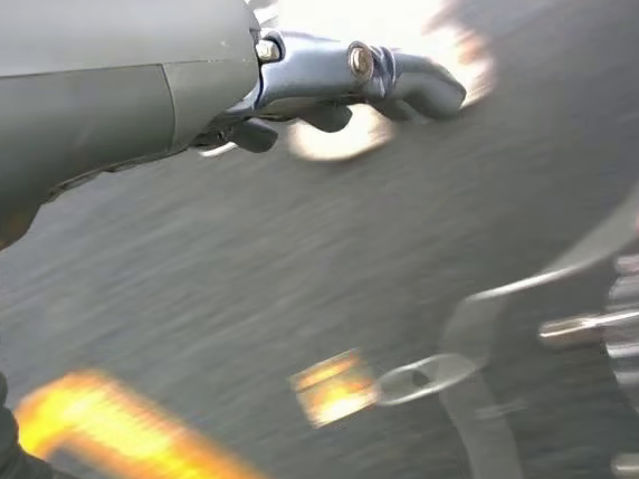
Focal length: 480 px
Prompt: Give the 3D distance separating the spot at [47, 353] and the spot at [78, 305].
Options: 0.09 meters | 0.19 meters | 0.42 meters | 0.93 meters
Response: 0.09 meters

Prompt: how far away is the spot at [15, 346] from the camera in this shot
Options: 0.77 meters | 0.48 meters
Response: 0.77 meters

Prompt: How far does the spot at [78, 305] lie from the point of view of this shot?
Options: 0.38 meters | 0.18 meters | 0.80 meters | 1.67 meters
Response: 0.80 meters

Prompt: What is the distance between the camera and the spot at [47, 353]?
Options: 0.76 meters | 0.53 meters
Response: 0.76 meters

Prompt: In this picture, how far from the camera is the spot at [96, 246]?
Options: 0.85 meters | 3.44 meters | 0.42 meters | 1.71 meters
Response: 0.85 meters

